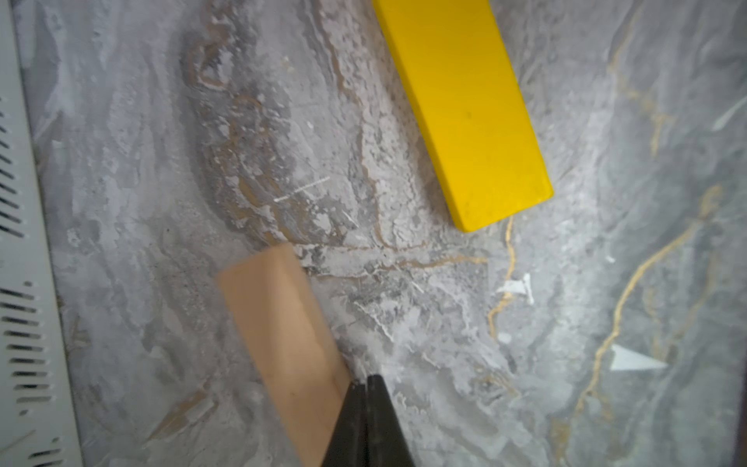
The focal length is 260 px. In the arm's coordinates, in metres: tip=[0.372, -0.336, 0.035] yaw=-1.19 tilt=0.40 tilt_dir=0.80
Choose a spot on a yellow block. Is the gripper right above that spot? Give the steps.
Yellow block: at (447, 49)
Where the gripper would land: (374, 357)
Gap right in the image ≈ 0.026 m
Gap up in the image ≈ 0.106 m
Image right, in the arm's axes = (cos(yaw), sin(yaw)) = (cos(-1.19), sin(-1.19)) = (0.372, -0.928)
Image up, in the arm's axes = (-sin(yaw), cos(yaw)) = (0.928, 0.372)
Move = gap right × image right + gap up × image up = 0.026 × (0.372, -0.928) + 0.106 × (0.928, 0.372) = (0.108, 0.015) m
New position = tip + move = (0.372, -0.336) + (0.108, 0.015) = (0.480, -0.321) m
Distance to move = √(0.108² + 0.015²) = 0.109 m
Lined up (within 0.02 m)? 0.109 ≥ 0.02, so no
